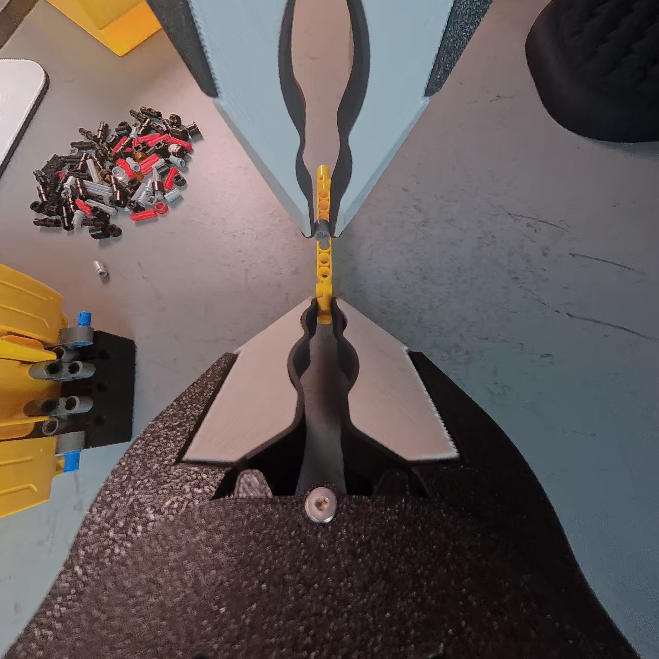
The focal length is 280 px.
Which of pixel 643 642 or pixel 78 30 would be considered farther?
pixel 78 30

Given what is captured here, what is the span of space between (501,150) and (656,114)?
0.082 meters

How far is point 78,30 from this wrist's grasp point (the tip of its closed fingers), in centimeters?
35.0

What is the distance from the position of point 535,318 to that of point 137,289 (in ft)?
0.770

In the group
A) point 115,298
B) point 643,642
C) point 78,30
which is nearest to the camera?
point 643,642

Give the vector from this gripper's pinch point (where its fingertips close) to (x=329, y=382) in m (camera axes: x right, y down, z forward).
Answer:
(0.000, 0.043, -0.003)

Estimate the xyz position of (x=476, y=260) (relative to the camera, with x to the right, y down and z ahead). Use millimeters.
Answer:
(86, -40, 162)

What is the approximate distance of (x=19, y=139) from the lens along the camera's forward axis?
0.706 feet

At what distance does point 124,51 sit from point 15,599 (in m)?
0.373

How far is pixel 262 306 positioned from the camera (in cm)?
16.5

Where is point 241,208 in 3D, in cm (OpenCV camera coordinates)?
(-5.9, -8.1, 18.4)

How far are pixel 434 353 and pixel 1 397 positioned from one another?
19.2cm

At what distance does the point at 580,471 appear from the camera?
0.130m

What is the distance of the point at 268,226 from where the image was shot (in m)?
0.179

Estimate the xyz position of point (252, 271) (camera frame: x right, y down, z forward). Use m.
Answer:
(-0.048, -0.036, 0.171)

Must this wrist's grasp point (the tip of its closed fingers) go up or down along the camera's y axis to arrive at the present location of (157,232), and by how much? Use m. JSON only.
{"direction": "up", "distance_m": 0.050}

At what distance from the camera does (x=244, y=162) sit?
0.637ft

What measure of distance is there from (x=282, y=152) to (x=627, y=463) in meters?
0.200

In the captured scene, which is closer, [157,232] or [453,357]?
[453,357]

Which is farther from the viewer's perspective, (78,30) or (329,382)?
(78,30)

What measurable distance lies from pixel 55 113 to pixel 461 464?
0.358 metres

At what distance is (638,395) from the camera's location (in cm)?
13.6

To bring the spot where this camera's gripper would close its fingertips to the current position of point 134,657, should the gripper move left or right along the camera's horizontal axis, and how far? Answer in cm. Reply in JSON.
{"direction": "left", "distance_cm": 2.6}

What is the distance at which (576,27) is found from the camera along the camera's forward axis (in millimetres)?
178

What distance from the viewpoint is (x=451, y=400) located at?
79mm

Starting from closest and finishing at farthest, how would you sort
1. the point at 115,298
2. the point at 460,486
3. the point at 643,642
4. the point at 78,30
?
the point at 460,486 < the point at 643,642 < the point at 115,298 < the point at 78,30

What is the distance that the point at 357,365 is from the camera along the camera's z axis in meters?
0.094
